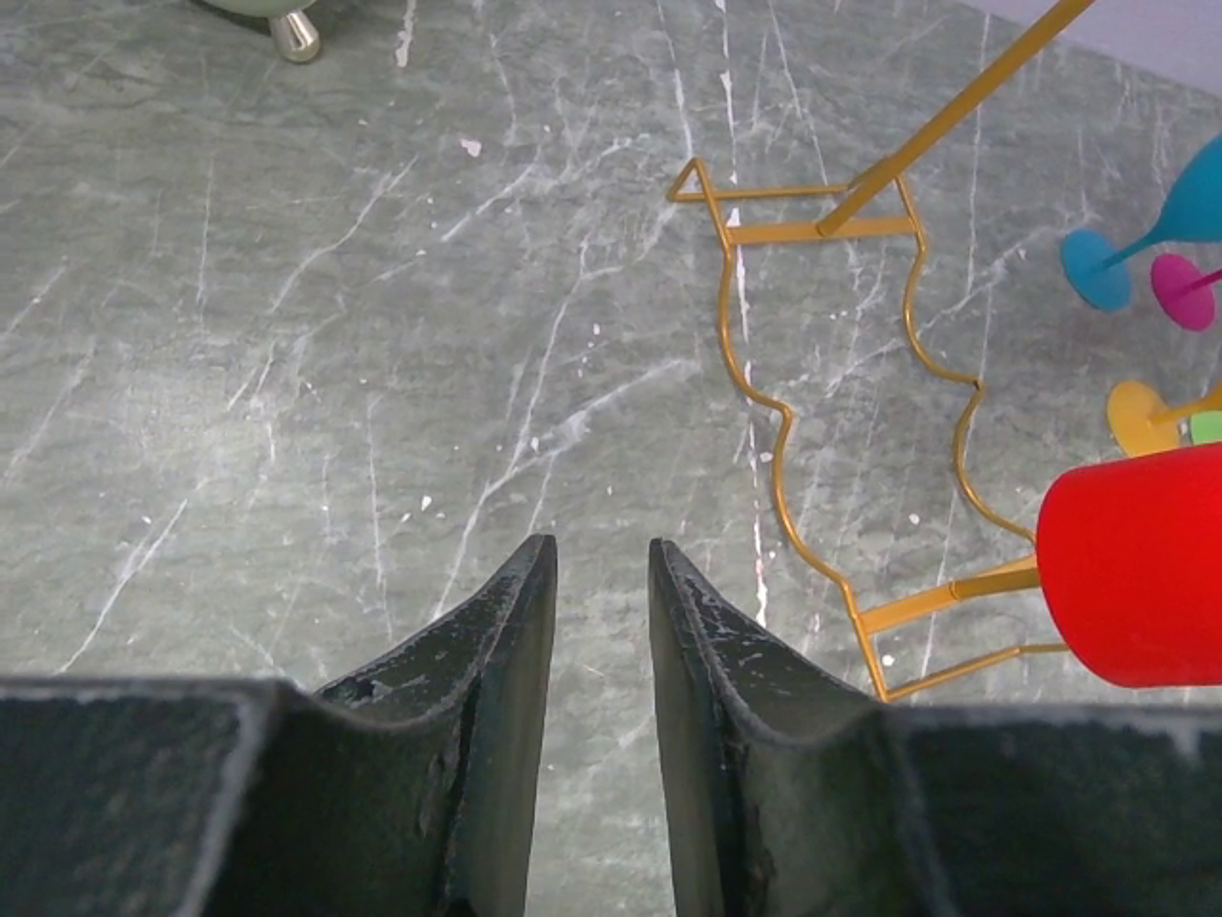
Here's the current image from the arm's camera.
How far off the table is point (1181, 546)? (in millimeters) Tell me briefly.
Measured up from the table, point (1181, 546) is at 221 millimeters.

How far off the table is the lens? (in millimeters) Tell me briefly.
The camera is 381 millimeters above the table.

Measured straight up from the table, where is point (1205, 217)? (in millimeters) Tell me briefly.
Point (1205, 217) is 96 millimeters above the table.

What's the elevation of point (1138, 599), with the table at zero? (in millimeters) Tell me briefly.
Relative to the table, the height of point (1138, 599) is 205 millimeters.

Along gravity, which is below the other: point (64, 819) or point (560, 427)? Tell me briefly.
The one that's lower is point (560, 427).

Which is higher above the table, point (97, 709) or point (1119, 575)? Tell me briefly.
The one that's higher is point (97, 709).

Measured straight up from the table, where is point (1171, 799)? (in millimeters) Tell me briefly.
Relative to the table, the height of point (1171, 799) is 351 millimeters.

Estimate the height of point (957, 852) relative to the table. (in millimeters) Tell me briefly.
Measured up from the table, point (957, 852) is at 348 millimeters.

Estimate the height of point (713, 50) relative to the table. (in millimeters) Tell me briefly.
Relative to the table, the height of point (713, 50) is 0 millimeters.

